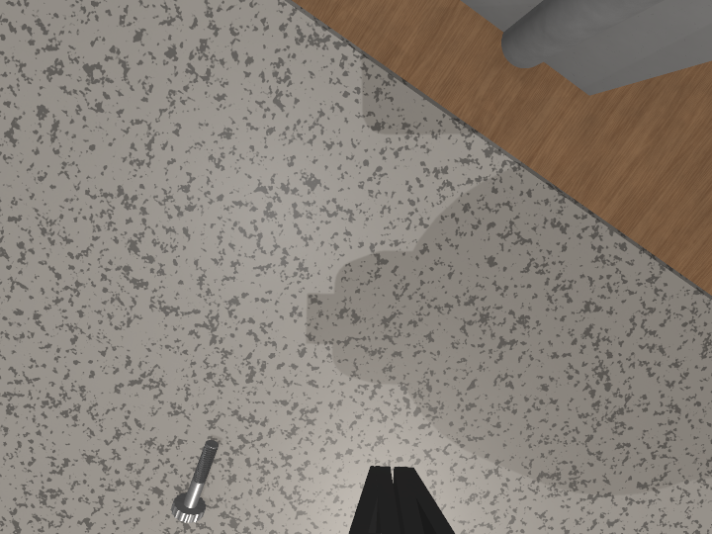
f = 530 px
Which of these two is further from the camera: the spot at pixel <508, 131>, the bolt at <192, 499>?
spot at pixel <508, 131>
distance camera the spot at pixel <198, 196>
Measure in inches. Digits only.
8.5
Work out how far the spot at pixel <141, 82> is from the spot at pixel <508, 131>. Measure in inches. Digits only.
34.5
